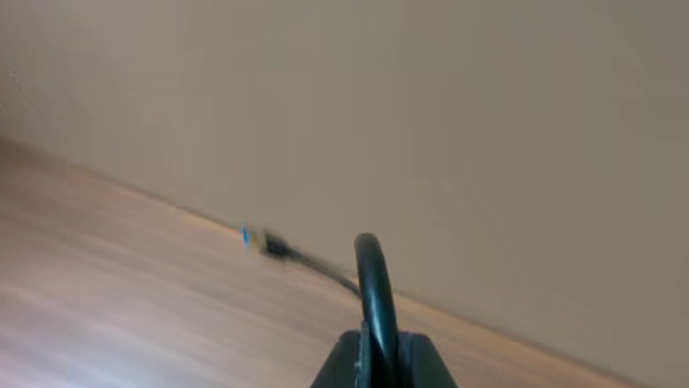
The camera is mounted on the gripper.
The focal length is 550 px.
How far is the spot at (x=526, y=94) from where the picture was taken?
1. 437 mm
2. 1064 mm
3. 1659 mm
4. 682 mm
1. 437 mm

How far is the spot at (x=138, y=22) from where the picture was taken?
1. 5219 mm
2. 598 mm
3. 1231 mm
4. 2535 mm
2. 598 mm

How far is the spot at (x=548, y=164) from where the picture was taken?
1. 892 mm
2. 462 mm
2. 462 mm

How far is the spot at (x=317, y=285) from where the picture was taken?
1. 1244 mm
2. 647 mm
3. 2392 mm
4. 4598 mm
2. 647 mm

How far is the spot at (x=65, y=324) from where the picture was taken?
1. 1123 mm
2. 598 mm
2. 598 mm

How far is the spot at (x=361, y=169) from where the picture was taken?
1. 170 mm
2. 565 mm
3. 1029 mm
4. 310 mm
2. 565 mm

